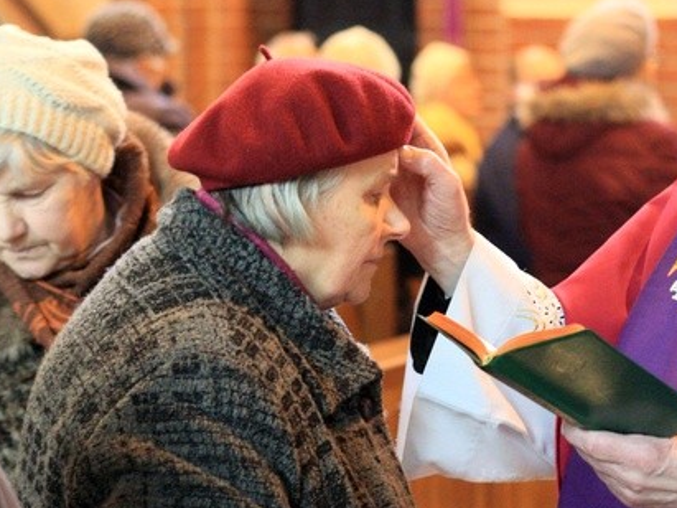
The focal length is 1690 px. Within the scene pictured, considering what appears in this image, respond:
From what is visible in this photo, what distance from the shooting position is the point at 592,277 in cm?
306

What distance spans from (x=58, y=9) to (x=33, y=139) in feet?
24.0

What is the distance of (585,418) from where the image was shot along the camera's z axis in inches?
93.7

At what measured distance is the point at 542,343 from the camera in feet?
7.17

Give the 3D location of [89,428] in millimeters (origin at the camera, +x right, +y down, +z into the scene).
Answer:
(-335, 234, 2293)

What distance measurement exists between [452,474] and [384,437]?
22.3 inches

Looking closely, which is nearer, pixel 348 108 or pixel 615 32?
pixel 348 108

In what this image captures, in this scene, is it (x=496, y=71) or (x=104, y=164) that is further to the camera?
(x=496, y=71)

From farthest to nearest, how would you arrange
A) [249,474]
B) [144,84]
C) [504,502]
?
[144,84]
[504,502]
[249,474]

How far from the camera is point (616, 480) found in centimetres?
250

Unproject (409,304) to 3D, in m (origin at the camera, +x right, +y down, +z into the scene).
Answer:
(0.29, 0.20, 6.86)

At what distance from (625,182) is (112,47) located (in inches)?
69.4

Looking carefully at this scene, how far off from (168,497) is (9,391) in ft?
3.07

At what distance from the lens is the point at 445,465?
3.04m

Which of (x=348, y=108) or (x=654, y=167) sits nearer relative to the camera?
(x=348, y=108)

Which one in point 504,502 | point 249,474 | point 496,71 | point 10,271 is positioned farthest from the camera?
point 496,71

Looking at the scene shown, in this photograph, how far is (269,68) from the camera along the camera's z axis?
244cm

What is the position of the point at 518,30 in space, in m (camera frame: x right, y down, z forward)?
(0.93, -1.16, 8.74)

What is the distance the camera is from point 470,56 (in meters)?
8.89

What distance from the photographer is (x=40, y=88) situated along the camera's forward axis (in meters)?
3.10

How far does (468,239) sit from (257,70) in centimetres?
74

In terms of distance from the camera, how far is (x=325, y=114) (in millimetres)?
2369

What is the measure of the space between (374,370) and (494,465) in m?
0.65
